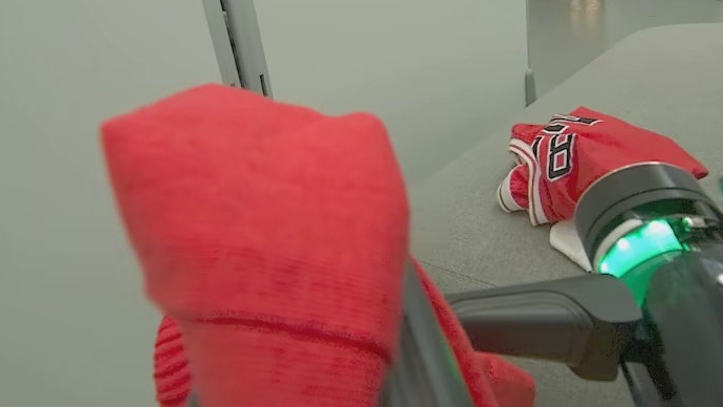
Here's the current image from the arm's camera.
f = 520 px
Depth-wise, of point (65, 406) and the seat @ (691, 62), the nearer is point (65, 406).
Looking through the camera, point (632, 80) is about 0.830 metres away.
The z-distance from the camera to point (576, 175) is 0.470 metres.
